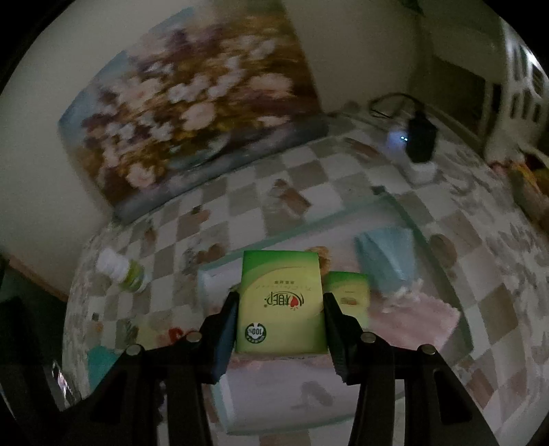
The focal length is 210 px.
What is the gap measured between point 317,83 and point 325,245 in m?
0.390

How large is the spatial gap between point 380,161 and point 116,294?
622 millimetres

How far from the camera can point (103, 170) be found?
381mm

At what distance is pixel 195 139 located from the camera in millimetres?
389

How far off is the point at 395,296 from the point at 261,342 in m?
0.147

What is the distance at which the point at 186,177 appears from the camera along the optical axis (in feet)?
1.458

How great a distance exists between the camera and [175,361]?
63mm

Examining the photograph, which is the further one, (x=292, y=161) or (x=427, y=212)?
(x=292, y=161)

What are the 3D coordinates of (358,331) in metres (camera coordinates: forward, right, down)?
(0.080, 0.034, 0.038)

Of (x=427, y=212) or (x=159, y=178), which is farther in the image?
(x=159, y=178)

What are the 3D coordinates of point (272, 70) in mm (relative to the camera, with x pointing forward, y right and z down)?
(309, -11, -331)

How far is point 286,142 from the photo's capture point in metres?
0.419

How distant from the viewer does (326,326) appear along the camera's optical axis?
9.9cm

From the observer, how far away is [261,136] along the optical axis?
0.406m

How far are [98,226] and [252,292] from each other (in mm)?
820

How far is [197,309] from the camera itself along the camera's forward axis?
0.295 m

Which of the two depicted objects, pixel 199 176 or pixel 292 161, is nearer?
pixel 292 161
